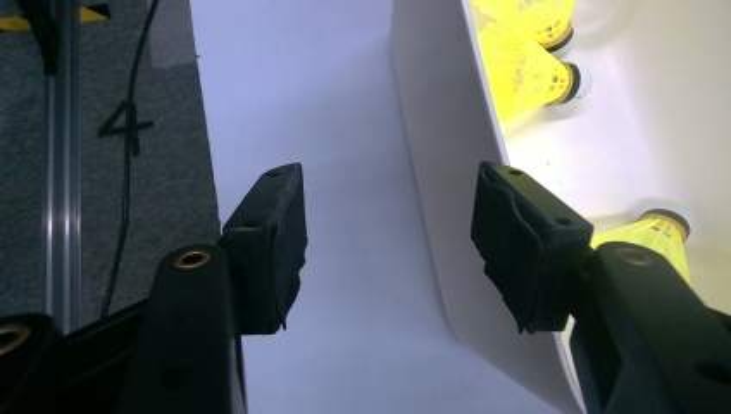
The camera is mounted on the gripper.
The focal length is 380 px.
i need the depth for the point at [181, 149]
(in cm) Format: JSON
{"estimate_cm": 92.5}

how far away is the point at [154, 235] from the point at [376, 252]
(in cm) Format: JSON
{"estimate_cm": 81.6}

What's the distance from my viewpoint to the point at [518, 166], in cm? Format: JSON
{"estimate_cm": 25.6}

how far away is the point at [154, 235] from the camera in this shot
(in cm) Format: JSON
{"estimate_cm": 88.3}

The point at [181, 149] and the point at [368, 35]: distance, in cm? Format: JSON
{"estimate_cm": 79.3}

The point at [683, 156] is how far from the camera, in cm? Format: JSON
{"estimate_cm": 24.0}

